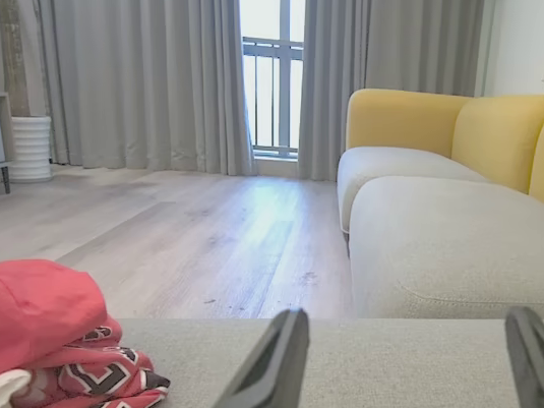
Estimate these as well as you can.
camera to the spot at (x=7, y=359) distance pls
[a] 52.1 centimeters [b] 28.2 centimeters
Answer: b
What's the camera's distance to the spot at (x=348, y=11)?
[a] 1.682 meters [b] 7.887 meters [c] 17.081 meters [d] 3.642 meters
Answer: d
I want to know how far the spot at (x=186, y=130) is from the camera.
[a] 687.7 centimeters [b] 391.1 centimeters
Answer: b
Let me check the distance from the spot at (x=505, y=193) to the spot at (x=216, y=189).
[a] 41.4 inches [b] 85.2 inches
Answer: b
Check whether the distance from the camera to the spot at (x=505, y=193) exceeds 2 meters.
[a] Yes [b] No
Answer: b
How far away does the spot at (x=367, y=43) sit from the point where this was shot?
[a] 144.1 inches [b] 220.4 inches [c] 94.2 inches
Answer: a
